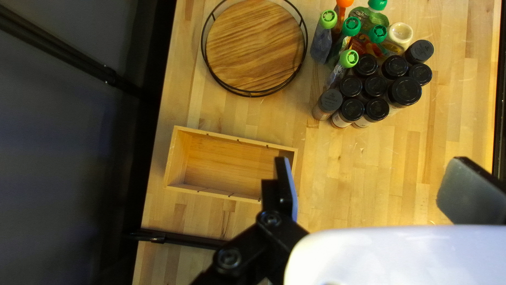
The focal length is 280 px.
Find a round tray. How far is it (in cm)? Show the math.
Position in the image: (253, 39)
Opposite edges: (200, 48), (307, 48)
Apparent size = 307 - 200 = 107 px
Physical size: about 25.1 cm
Depth = focal length * physical size / apparent size = 280 * 25.1 / 107 = 65.7 cm
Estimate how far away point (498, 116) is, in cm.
61.4
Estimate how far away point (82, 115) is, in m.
0.634
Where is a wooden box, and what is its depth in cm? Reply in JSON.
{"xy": [220, 163], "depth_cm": 63.9}
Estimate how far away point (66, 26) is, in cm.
58.0
